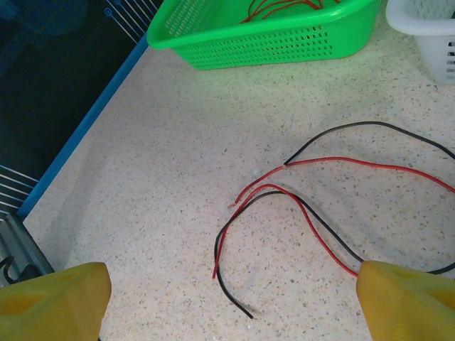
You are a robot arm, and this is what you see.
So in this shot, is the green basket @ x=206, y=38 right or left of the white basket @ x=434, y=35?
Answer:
left
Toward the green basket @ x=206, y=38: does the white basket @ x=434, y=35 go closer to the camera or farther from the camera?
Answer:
farther
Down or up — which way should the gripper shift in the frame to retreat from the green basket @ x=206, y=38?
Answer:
down
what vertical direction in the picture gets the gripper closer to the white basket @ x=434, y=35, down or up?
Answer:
up
